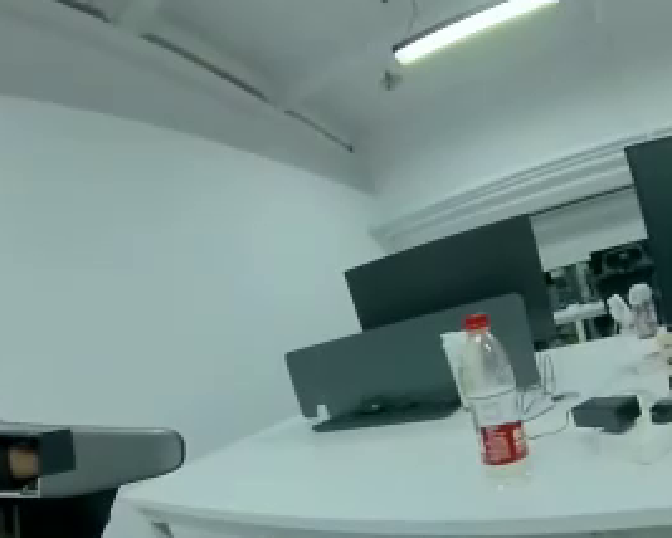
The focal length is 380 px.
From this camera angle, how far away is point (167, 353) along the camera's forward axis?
190.5 centimetres

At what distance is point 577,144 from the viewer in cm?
295.6

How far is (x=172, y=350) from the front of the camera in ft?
6.33

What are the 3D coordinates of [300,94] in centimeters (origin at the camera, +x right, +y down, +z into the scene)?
(-33.9, -152.5, 339.2)

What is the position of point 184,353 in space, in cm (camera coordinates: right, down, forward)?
(-79.9, 41.2, 197.8)

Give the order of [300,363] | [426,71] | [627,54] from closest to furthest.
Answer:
[300,363]
[627,54]
[426,71]

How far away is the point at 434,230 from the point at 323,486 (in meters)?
3.45

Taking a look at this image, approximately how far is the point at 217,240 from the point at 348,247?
136.9 cm

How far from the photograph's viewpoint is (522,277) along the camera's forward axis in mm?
966

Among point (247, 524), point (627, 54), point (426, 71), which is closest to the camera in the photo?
point (247, 524)

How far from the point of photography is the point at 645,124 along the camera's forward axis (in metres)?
2.60

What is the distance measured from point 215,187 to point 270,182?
1.804 ft

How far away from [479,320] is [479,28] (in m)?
2.67

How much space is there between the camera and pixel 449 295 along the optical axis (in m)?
1.08

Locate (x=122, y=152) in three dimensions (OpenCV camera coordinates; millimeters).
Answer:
(-1194, -675, 2125)

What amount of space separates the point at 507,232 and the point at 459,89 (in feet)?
10.39

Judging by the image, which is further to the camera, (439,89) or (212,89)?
(439,89)

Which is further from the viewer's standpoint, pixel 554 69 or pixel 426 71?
pixel 426 71

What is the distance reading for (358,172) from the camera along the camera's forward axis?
4219mm

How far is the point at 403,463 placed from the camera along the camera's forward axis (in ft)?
1.98

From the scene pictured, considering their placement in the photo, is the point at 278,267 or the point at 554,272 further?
the point at 554,272

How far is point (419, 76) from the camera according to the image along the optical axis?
142.94 inches

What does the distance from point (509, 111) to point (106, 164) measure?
319.1cm
